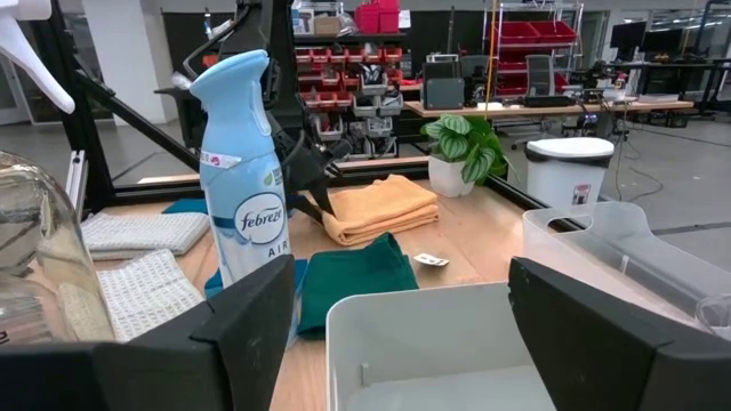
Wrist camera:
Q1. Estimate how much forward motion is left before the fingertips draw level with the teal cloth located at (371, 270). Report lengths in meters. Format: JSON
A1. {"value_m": 0.271}

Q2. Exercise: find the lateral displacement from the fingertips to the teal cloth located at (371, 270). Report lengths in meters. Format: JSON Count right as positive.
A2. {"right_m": -0.007}

